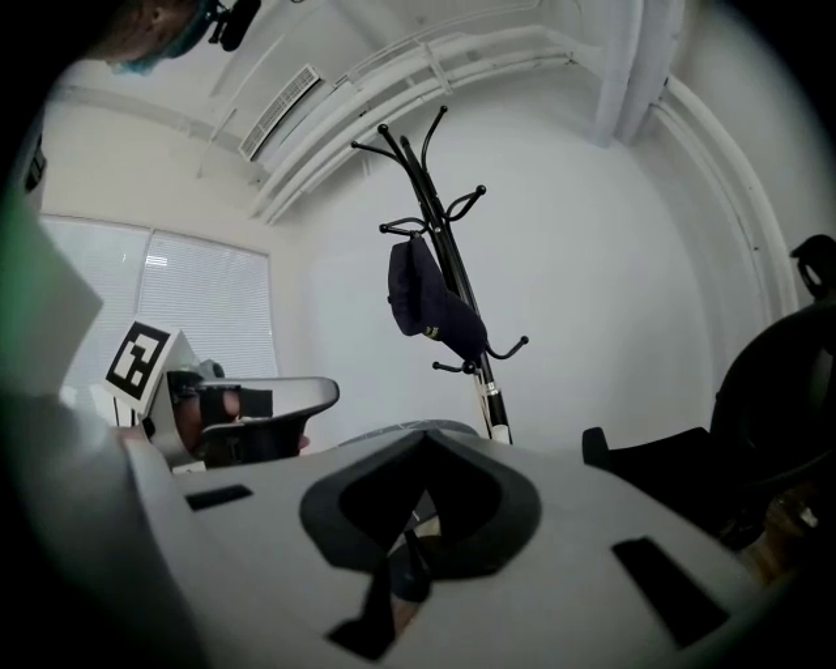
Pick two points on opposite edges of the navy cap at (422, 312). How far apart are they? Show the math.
Physical span ≈ 12.0 cm
Edges: (400, 329), (453, 291)
Span in pixels = √((453 - 400)² + (329 - 291)²) = 65 px
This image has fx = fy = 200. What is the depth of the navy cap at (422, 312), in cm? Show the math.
Depth = focal length × physical span / span in pixels = 200 × 12.0 / 65 = 36.9 cm
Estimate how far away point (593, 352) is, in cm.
76.4
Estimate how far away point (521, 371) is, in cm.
90.6
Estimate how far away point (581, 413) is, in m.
0.774
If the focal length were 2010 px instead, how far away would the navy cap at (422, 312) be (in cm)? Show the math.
Depth = focal length × physical span / span in pixels = 2010 × 12.0 / 65 = 371.1 cm
